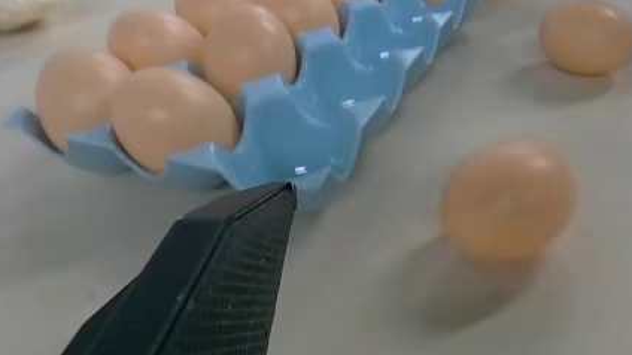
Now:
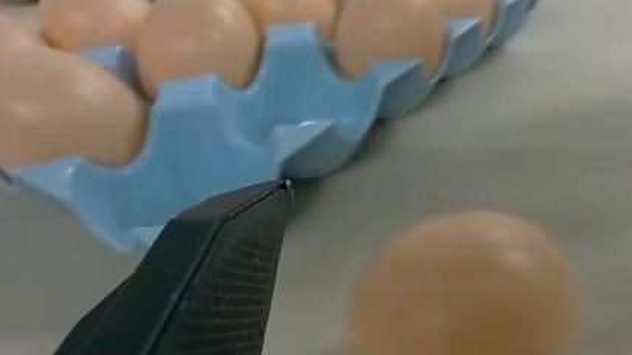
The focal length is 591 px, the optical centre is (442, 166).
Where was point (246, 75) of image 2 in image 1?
[294, 71]
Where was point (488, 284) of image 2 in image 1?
[537, 178]
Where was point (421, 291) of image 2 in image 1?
[496, 189]
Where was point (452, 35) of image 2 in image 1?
[438, 26]
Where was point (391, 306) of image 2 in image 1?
[477, 203]
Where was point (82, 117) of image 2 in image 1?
[200, 115]
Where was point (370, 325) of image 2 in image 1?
[462, 220]
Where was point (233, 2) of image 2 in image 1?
[271, 16]
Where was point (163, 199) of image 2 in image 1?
[270, 168]
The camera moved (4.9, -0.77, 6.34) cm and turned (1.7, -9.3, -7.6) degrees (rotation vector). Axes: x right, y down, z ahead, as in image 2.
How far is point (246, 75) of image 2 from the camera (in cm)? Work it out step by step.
In image 1: (294, 71)
Lens distortion: small
Corrected for the turn = (294, 71) rotated by (-1.7, 9.3, 7.6) degrees = (405, 79)
Parallax in x = 405 - 246 = 159 px
Pixels from centre = 405 - 442 = -37 px
Depth = (focal length × move right - pixels from centre × move ahead) / parallax = (591 × 4.9 - (-37) × 6.34) / 159 = (2895.9 - (-234.58)) / 159 = 3130.48 / 159 = 19.7 cm
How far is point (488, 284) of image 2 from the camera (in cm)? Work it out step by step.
In image 1: (537, 178)
Lens distortion: small
Corrected for the turn = (537, 178) rotated by (-1.7, 9.3, 7.6) degrees = (635, 216)
Parallax in x = 635 - 488 = 147 px
Pixels from centre = 635 - 442 = 193 px
Depth = (focal length × move right - pixels from centre × move ahead) / parallax = (591 × 4.9 - 193 × 6.34) / 147 = (2895.9 - 1223.62) / 147 = 1672.28 / 147 = 11.4 cm
